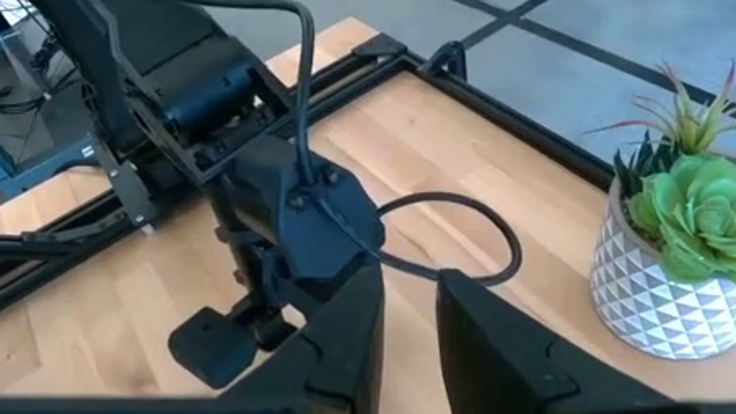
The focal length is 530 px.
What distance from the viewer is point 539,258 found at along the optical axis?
1.724 feet

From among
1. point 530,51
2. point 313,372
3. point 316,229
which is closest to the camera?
point 313,372

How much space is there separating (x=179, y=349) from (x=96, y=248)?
33.5 cm

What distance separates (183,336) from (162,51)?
0.19 m

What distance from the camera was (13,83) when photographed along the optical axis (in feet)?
7.74

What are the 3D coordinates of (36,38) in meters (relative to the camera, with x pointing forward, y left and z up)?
(2.603, 1.656, 0.842)

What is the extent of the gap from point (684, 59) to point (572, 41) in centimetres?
41.4

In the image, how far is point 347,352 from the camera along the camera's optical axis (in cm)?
6.9

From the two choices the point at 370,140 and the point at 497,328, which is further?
the point at 370,140

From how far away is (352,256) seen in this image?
31.6cm

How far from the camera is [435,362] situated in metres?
0.47

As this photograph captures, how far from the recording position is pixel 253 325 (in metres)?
0.38

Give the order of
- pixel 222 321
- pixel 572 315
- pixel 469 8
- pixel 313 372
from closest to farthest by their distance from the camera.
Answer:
pixel 313 372
pixel 222 321
pixel 572 315
pixel 469 8

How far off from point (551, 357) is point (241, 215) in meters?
0.27

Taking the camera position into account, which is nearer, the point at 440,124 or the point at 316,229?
the point at 316,229

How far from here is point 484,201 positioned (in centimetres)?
58.6

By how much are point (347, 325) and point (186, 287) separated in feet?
1.78

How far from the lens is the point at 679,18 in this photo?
6.938ft

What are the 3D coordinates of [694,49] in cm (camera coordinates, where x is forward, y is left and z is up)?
(197.4, -122.9, 59.2)

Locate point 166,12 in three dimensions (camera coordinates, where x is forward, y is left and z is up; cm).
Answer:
(31.6, 12.1, 11.7)

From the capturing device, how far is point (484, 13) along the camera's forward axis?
2.42 m

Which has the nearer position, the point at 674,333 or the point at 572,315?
the point at 674,333

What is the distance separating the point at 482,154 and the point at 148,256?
412 mm
